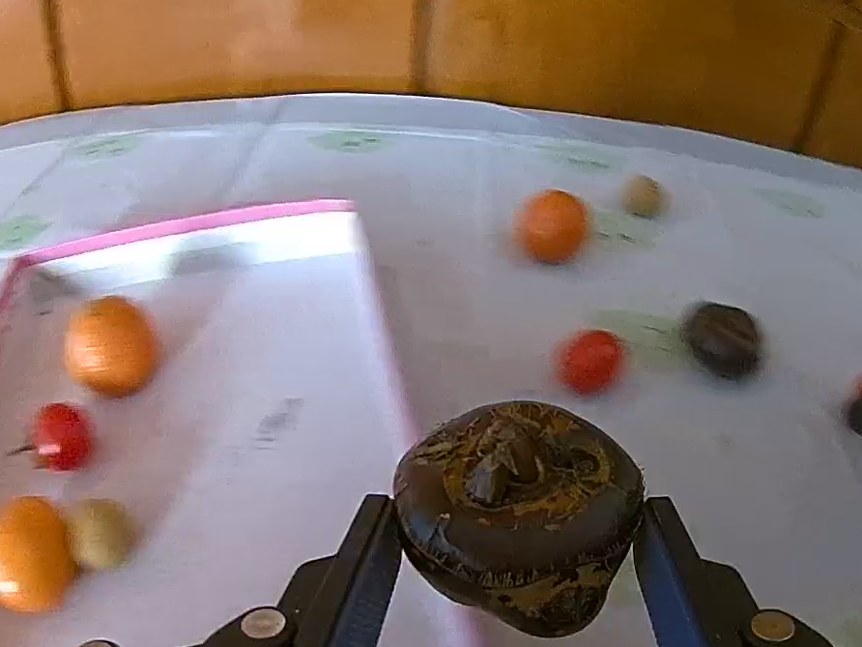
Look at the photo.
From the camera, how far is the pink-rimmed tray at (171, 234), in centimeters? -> I'd say 25.1 cm.
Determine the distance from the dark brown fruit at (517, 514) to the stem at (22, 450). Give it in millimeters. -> ~214 mm
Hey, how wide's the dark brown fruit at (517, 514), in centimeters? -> I'd say 4.5 cm.
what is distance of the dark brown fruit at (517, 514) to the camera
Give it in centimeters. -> It's 9.9 cm away.
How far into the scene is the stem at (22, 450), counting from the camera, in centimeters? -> Somewhere near 17.6 cm.
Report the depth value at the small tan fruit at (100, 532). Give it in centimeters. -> The camera is 14.5 cm from the small tan fruit at (100, 532).
